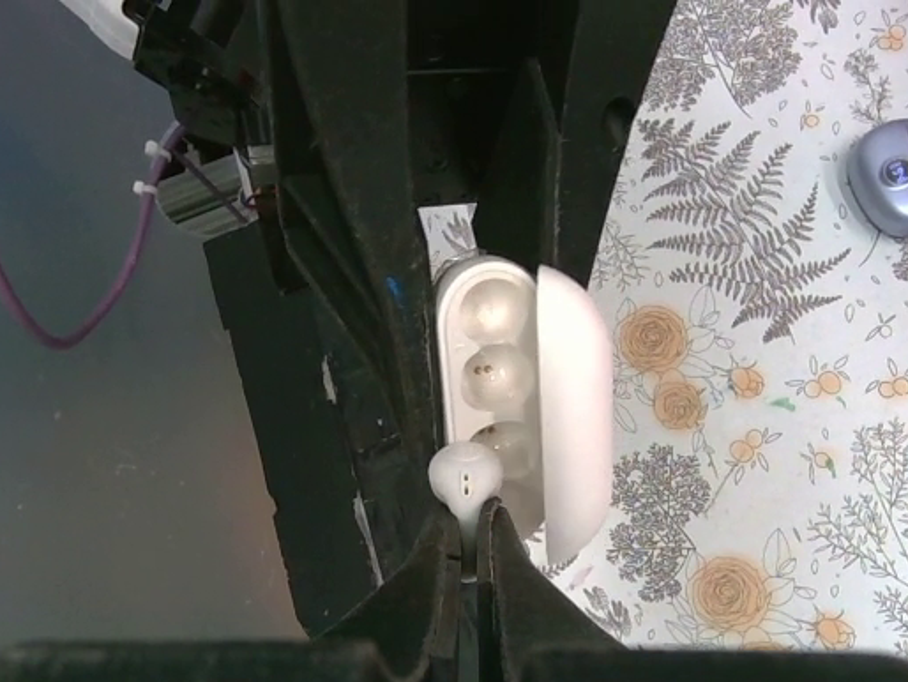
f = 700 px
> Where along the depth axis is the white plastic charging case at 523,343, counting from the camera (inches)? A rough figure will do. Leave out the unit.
6
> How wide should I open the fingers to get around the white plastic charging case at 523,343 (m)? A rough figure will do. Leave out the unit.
0.04
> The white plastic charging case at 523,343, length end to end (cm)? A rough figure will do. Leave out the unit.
6
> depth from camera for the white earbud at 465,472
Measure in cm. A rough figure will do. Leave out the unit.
14
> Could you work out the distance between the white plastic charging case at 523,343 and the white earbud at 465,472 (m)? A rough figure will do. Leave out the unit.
0.03
